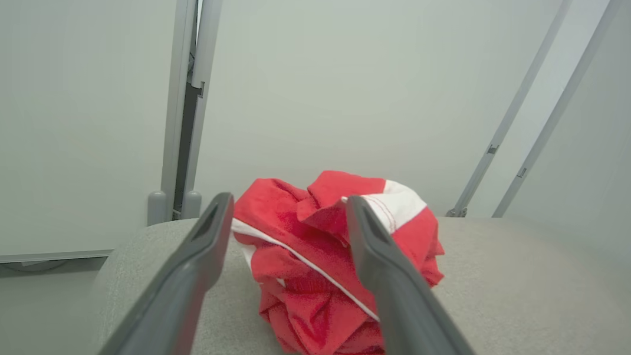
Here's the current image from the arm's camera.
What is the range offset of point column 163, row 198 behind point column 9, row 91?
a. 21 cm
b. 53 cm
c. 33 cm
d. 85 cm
a. 21 cm
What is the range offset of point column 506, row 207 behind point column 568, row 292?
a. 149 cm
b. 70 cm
b. 70 cm
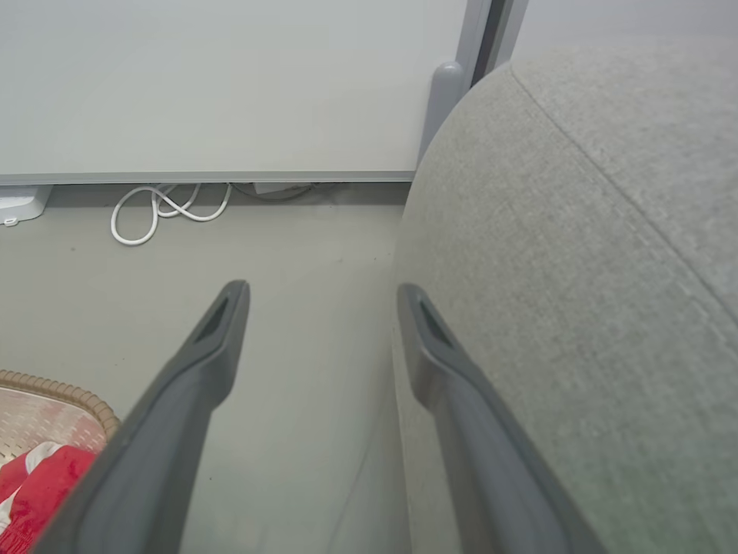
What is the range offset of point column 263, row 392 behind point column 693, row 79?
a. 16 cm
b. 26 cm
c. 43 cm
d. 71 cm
b. 26 cm
